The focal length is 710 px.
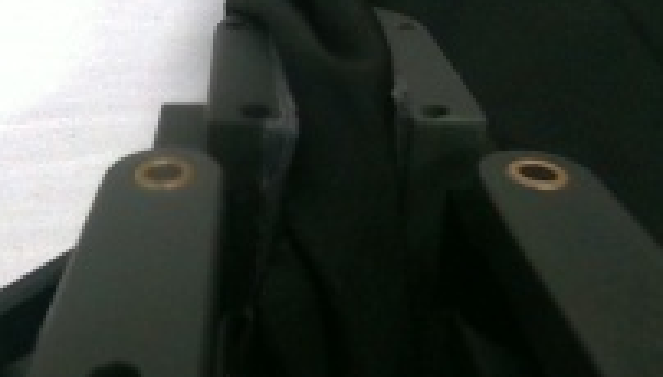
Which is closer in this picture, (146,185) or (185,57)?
(146,185)

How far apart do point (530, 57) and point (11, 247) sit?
0.278 ft

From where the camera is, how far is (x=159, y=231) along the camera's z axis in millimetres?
68

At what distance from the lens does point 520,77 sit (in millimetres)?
117

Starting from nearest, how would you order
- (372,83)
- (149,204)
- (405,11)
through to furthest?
(149,204), (372,83), (405,11)

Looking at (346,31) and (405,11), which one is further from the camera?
(405,11)

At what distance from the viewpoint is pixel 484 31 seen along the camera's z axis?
0.12 metres

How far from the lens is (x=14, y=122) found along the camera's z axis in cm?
10.2

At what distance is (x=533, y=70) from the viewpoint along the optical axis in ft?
0.39

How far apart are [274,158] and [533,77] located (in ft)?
0.17

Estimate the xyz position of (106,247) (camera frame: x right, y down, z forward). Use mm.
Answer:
(-21, 5, 65)

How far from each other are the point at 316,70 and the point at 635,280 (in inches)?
1.79

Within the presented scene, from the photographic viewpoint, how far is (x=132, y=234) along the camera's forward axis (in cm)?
6.7

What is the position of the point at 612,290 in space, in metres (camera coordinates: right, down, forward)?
(0.024, 0.009, 0.064)

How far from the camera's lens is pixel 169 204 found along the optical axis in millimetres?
71

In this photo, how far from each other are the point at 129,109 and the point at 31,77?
16 mm

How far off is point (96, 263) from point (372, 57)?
0.157 feet

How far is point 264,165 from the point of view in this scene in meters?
0.08

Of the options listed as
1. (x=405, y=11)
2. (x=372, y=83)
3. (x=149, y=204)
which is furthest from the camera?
(x=405, y=11)

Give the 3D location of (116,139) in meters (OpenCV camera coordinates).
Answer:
(-0.032, -0.007, 0.104)

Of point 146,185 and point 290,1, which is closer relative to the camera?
point 146,185

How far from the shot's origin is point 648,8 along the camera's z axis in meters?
0.13
